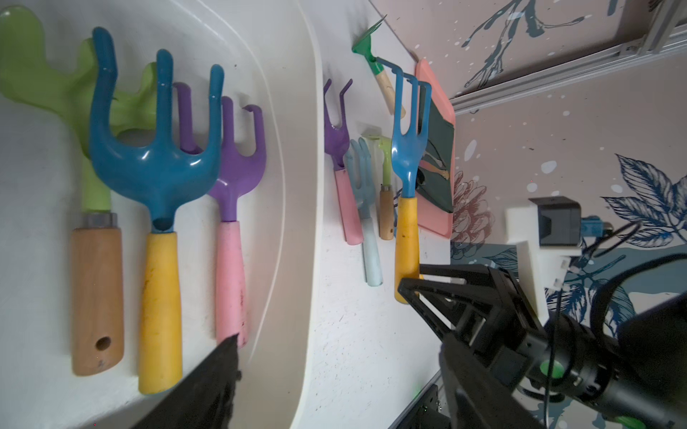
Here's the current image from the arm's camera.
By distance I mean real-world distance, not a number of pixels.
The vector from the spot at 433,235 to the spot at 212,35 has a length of 0.571 meters.
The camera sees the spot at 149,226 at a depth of 0.177 meters.
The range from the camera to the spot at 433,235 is 0.613 meters.
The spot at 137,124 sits 0.168 meters from the camera.
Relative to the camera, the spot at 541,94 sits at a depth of 0.664 meters.
